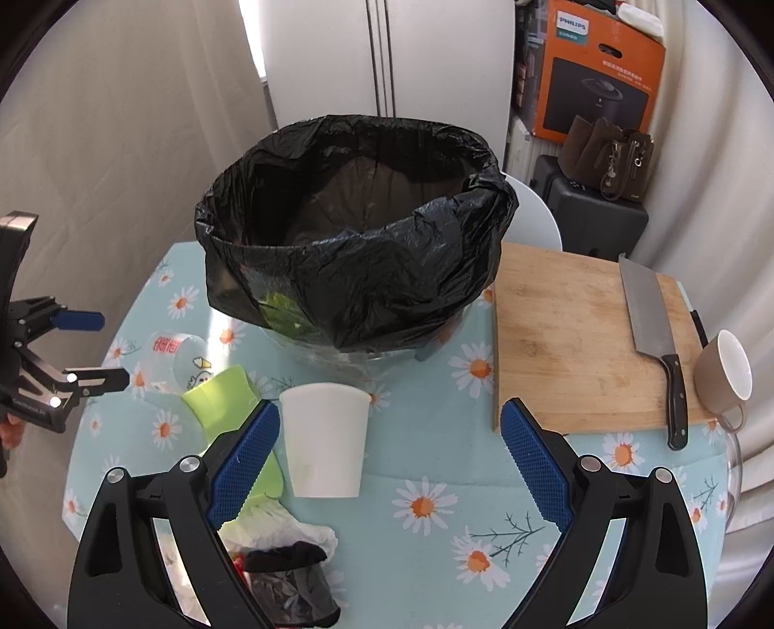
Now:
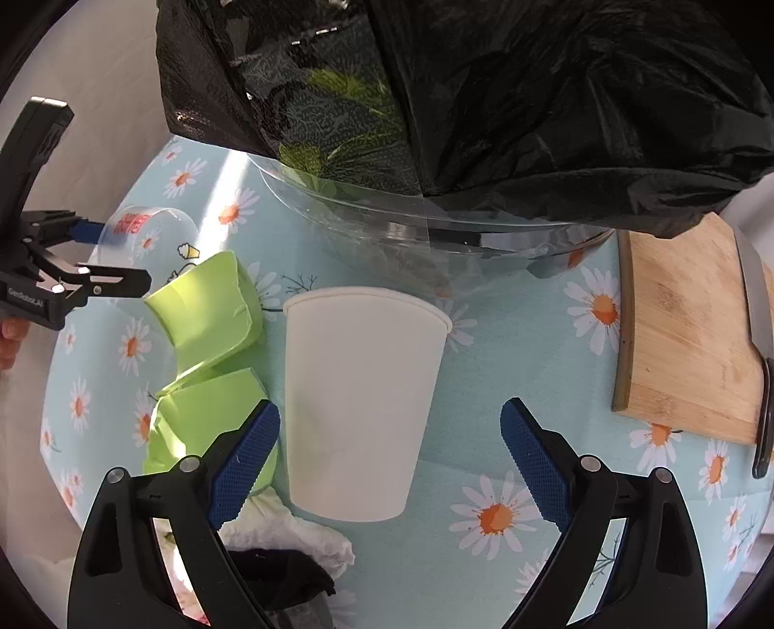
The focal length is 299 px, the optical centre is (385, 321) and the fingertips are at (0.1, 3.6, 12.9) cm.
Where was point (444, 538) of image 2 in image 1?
[392, 523]
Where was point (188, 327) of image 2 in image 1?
[212, 414]
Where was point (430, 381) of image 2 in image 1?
[361, 430]
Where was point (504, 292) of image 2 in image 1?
[404, 373]
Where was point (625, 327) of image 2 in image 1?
[495, 376]
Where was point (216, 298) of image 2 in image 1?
[231, 395]
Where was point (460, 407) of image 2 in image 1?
[386, 442]
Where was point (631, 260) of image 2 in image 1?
[497, 330]
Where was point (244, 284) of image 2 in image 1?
[251, 385]
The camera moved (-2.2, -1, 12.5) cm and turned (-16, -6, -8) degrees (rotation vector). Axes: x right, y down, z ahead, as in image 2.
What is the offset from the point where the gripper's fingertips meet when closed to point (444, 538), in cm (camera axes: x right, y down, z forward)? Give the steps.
Match in image 1: (392, 523)
Lens distortion: noticeable, but triangulation still works here
Corrected for the turn = (392, 523) rotated by (16, 6, 8) degrees = (401, 420)
Parallax in y = 420 - 538 = -118 px
Pixels from centre = 420 - 321 = 99 px
Depth = (focal length * move down - pixels from centre * move ahead) / parallax = (299 * (-1) - 99 * 12.5) / (-118) = (-299 - 1237.5) / (-118) = -1536.5 / (-118) = 13.0 cm
Right of the camera: about 3.3 cm
Down from the camera: about 11.9 cm
From the fingertips = (right, down, depth) - fingertips = (3.3, 11.9, 13.0) - (0.1, 3.6, 12.9) = (3.2, 8.3, 0.1) cm
Would the fingertips close on that exact spot? no
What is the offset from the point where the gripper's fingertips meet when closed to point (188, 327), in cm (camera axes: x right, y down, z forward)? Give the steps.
Match in image 1: (212, 414)
Lens distortion: too large to triangulate
Depth: about 18.1 cm
Right of the camera: about -14.2 cm
Down from the camera: about 0.4 cm
From the fingertips = (right, down, depth) - fingertips = (-14.2, 0.4, 18.1) - (0.1, 3.6, 12.9) = (-14.3, -3.2, 5.2) cm
Would the fingertips close on that exact spot? no
